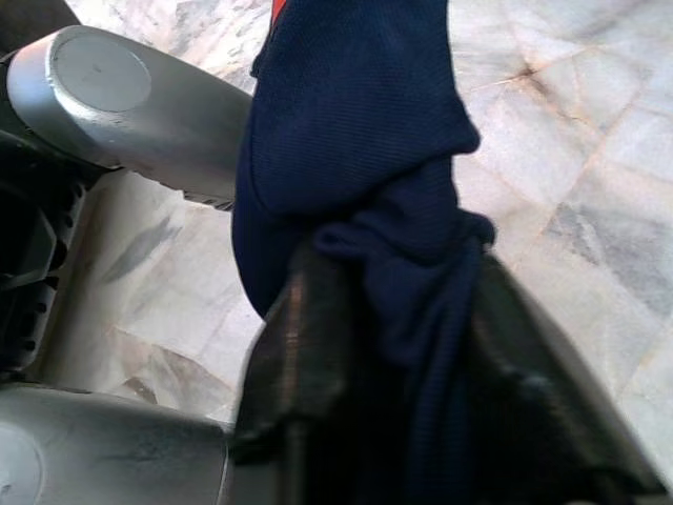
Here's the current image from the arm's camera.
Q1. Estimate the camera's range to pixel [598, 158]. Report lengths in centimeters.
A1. 86.1

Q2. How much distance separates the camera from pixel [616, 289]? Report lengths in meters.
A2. 0.767

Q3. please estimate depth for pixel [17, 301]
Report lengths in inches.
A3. 9.4

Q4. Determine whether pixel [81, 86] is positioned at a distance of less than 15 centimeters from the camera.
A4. no

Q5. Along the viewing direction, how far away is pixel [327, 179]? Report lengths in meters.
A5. 0.078

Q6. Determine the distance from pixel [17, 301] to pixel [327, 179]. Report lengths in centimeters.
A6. 24.5

